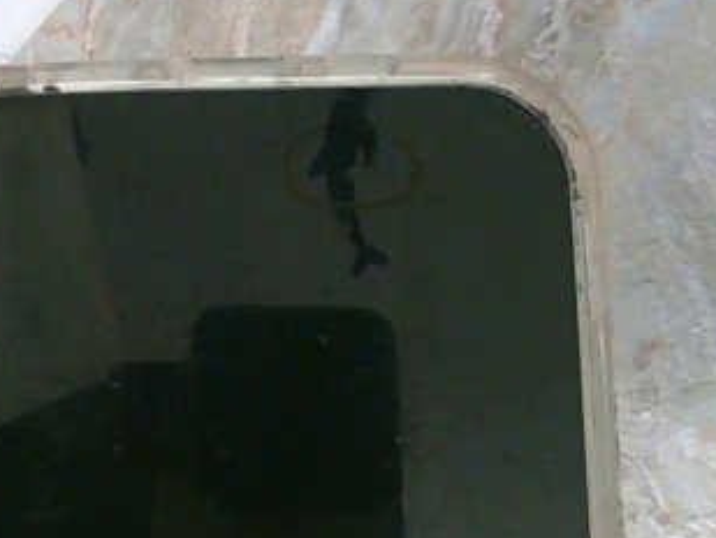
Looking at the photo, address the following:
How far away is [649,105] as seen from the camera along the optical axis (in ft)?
0.817

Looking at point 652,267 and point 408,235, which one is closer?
point 408,235

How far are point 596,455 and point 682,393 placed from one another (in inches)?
6.22

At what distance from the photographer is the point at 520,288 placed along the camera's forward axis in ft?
0.298

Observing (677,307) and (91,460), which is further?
(677,307)

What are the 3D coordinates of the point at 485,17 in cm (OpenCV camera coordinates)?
(3.7, -7.6, 28.4)

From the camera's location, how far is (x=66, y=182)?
0.292 feet

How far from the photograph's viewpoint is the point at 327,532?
0.284 ft

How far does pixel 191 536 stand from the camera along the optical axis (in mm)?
85

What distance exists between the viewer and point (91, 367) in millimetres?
87

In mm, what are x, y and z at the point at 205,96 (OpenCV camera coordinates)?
(-16, -17, 91)

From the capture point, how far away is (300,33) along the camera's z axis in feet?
1.099

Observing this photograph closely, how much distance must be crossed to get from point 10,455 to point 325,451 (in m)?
0.031

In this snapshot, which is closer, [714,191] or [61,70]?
[61,70]

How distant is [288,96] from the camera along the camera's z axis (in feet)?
0.301

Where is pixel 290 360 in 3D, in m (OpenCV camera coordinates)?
(-0.007, 0.009, 0.089)

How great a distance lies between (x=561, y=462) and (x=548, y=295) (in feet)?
0.052

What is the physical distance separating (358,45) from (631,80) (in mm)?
100

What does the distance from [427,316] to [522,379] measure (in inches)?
0.42

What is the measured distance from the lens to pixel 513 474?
8.8 cm

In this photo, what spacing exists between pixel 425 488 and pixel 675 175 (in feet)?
0.580
